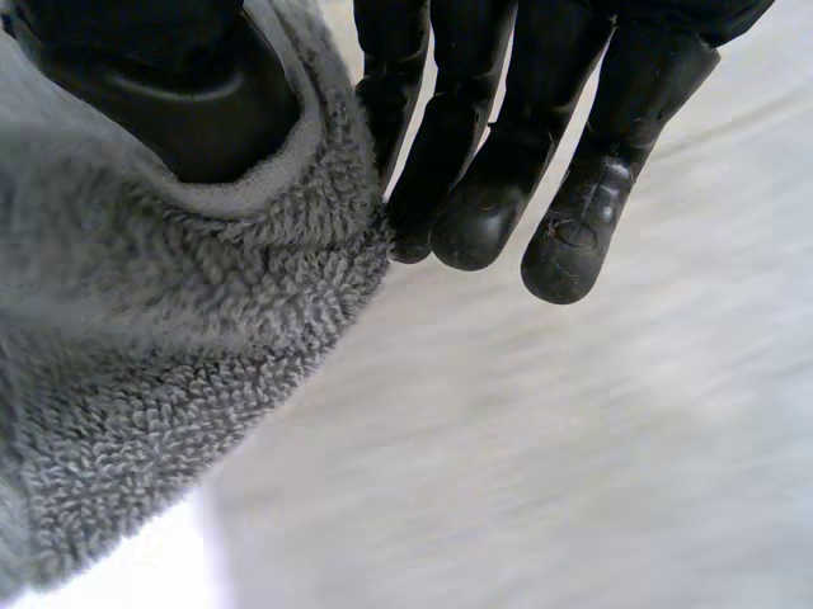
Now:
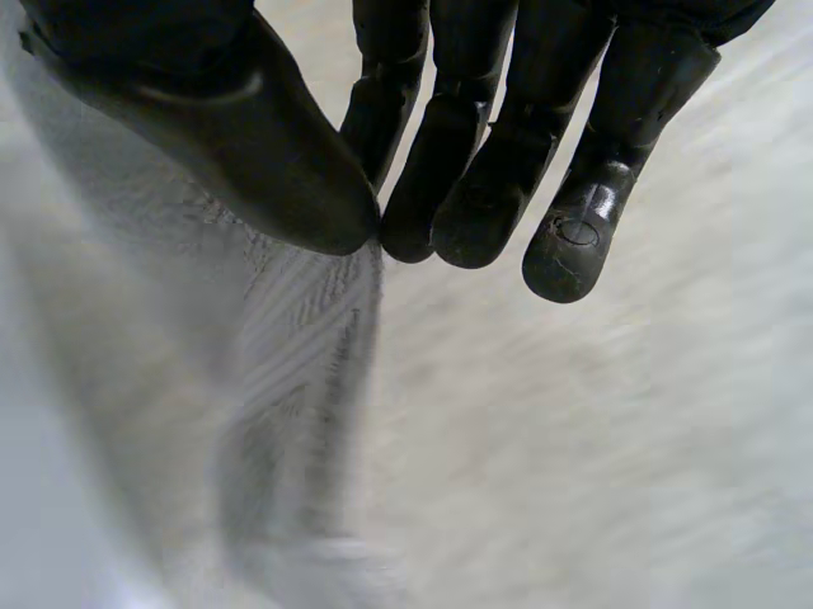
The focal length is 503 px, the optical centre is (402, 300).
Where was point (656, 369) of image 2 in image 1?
[775, 447]
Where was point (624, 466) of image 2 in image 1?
[717, 542]
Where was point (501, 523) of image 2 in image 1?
[569, 567]
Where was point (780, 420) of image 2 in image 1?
out of view
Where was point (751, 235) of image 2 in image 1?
out of view
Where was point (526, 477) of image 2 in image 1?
[605, 527]
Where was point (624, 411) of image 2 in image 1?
[728, 484]
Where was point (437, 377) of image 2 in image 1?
[530, 403]
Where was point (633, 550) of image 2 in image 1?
out of view
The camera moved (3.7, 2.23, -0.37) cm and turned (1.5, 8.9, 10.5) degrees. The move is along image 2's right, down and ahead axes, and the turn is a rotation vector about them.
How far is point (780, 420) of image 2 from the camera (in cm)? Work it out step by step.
In image 1: out of view, so can't triangulate
Depth by eye ≈ 56.5 cm
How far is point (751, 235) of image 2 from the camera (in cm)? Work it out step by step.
In image 1: out of view, so can't triangulate
Depth by eye ≈ 61.5 cm
